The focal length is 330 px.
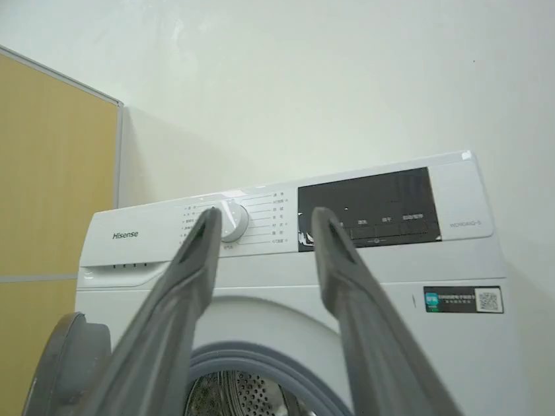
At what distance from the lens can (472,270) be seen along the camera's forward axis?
1.070 feet

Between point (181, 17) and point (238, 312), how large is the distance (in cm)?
115.2

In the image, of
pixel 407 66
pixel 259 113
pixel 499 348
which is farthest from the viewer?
pixel 259 113

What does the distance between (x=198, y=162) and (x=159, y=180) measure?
5.92 inches

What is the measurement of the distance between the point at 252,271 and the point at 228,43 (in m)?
0.910

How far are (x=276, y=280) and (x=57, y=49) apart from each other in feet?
5.387

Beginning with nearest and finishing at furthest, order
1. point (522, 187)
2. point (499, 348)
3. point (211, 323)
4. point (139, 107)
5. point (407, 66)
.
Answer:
point (499, 348) < point (211, 323) < point (522, 187) < point (407, 66) < point (139, 107)

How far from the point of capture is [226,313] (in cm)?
44.5

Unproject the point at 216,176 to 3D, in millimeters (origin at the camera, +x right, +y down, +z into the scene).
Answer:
(-195, -100, 1020)

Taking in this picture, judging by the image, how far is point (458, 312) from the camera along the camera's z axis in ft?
1.058

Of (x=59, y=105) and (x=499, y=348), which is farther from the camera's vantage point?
(x=59, y=105)

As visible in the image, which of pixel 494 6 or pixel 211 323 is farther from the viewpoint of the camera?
pixel 494 6

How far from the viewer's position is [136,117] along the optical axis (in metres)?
1.185

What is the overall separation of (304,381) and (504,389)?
0.197 m

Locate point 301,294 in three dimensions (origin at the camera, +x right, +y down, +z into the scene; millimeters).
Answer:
(28, 103, 394)

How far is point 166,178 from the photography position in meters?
1.067

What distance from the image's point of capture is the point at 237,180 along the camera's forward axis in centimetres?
99.2

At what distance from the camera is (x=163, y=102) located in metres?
1.144

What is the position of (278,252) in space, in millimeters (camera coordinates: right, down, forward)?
(1, 57, 415)

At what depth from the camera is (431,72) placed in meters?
0.810

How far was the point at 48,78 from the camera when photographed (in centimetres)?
100.0

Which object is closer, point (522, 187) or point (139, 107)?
point (522, 187)

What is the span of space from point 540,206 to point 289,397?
2.137ft
